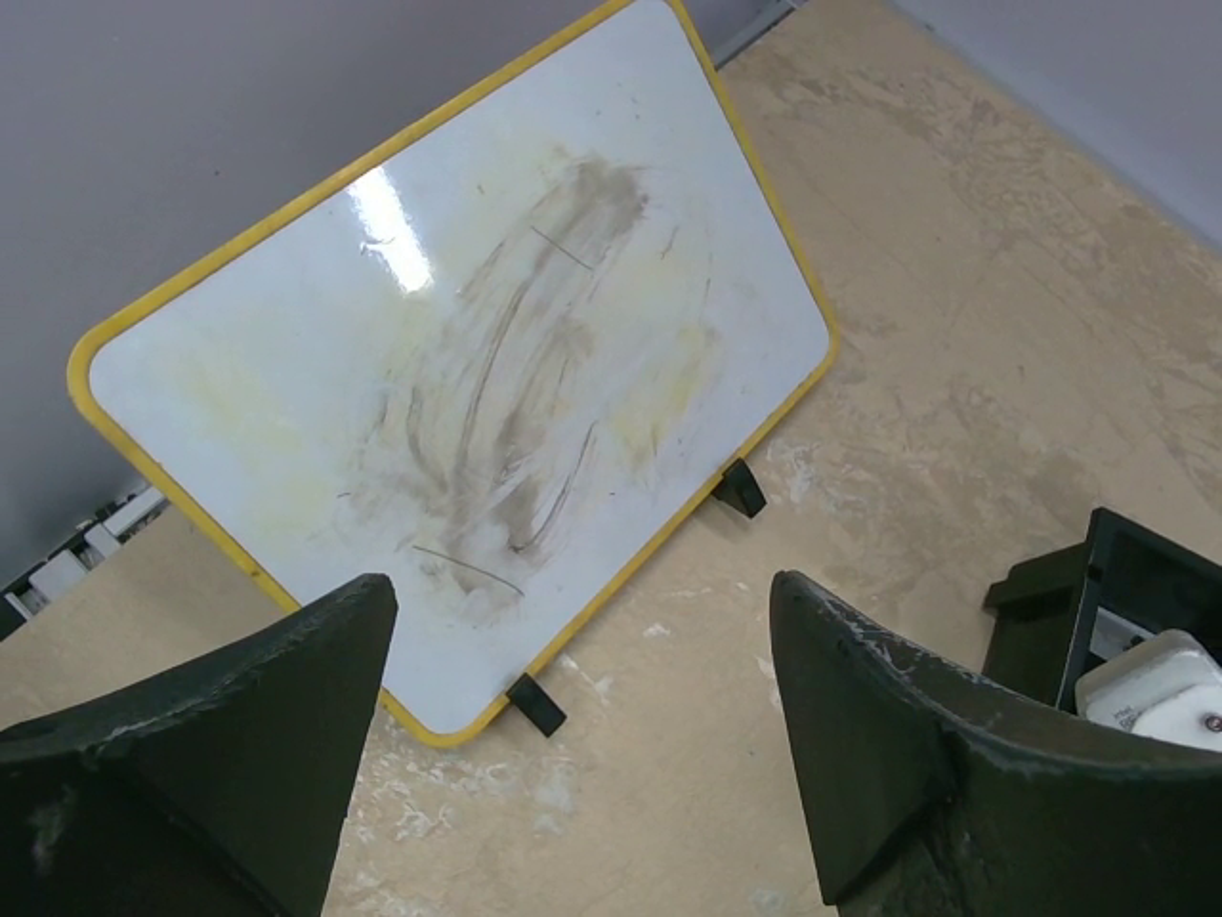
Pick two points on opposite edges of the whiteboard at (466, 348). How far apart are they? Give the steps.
True size ~ 29.0 cm
Edges: (251, 564), (717, 98)
Size in pixels = sqrt((717 - 251)**2 + (564 - 98)**2) = 659 px
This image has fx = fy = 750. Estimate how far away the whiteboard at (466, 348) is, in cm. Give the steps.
Depth = focal length * true size / size in pixels = 750 * 29.0 / 659 = 33.0 cm
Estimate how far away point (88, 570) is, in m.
0.363
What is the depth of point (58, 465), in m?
0.355
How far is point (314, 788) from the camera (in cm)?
10.7
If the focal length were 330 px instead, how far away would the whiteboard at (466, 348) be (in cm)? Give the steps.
Depth = focal length * true size / size in pixels = 330 * 29.0 / 659 = 14.5 cm
